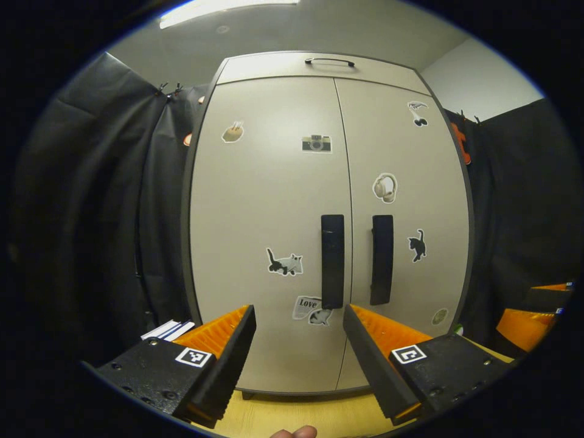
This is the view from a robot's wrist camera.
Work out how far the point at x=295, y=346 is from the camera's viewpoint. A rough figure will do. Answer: About 0.25 m.
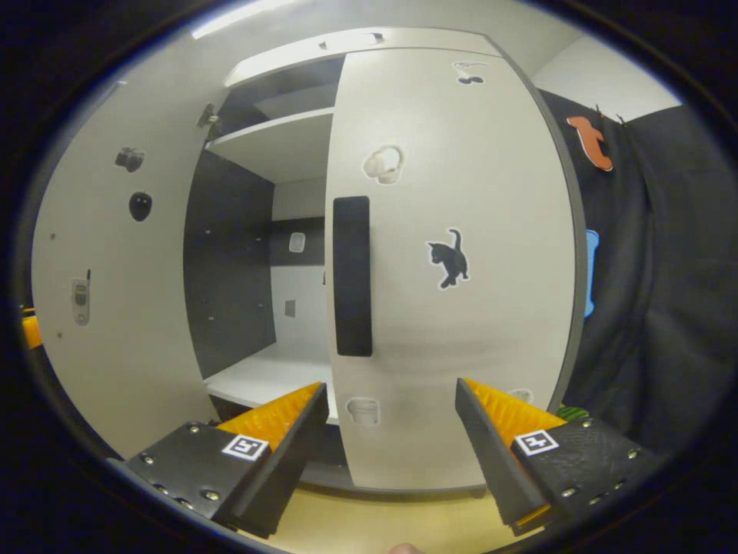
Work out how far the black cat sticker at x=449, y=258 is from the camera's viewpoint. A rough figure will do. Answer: About 0.21 m.
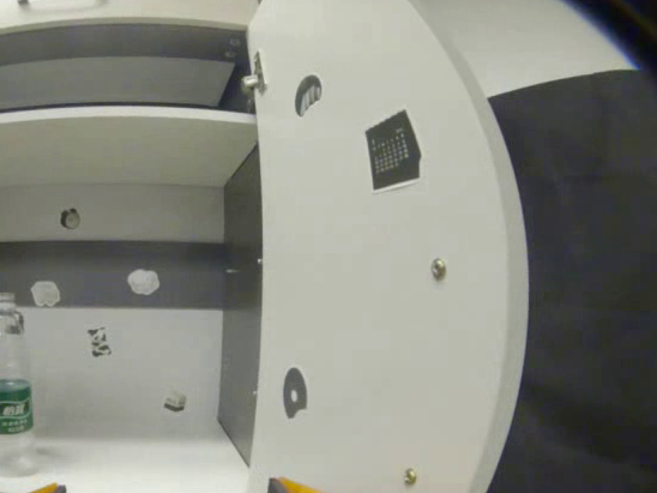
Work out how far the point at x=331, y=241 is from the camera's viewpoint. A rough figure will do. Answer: About 0.26 m.
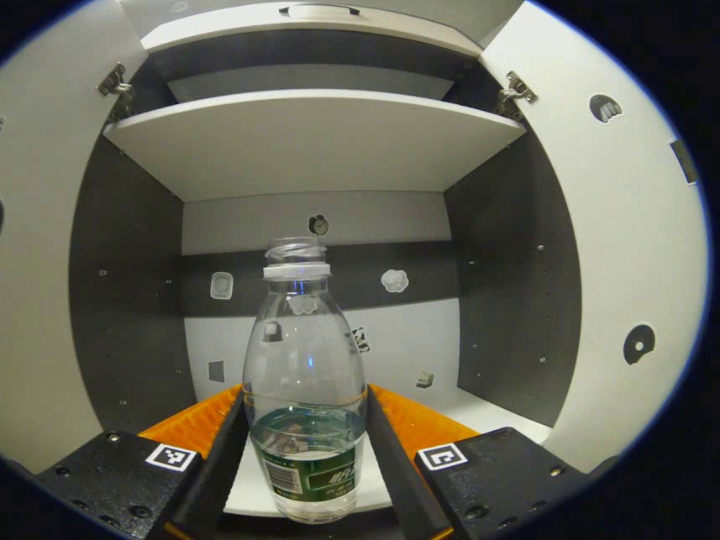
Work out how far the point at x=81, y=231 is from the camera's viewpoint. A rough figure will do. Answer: About 0.13 m.
